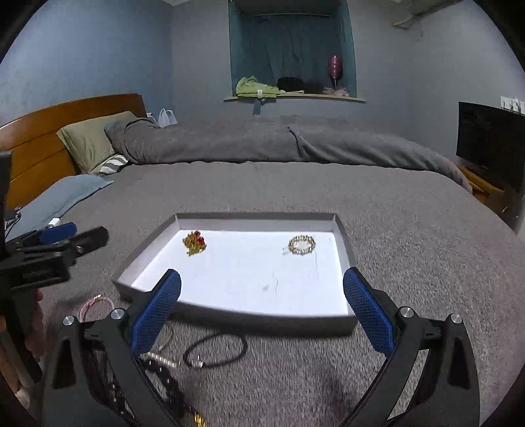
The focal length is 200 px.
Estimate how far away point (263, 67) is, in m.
2.262
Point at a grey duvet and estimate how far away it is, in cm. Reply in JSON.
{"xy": [427, 243], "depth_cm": 25.6}
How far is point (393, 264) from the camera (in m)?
0.234
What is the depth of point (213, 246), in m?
0.318
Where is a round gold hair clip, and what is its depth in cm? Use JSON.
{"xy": [296, 246], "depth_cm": 29.4}
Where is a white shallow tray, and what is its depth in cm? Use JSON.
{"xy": [246, 280], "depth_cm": 24.7}
